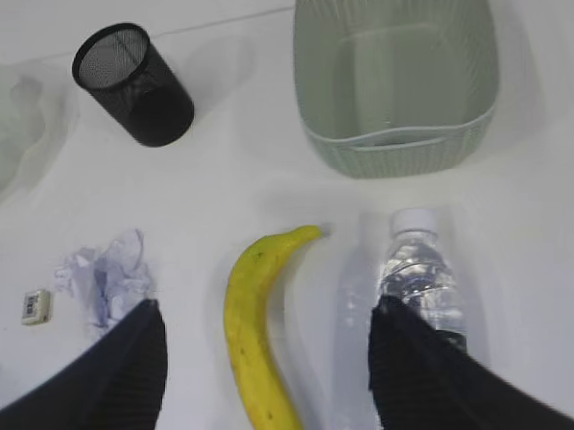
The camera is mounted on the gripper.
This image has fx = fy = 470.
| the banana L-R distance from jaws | 5 millimeters right. |
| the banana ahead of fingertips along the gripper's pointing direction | 157 millimeters. |
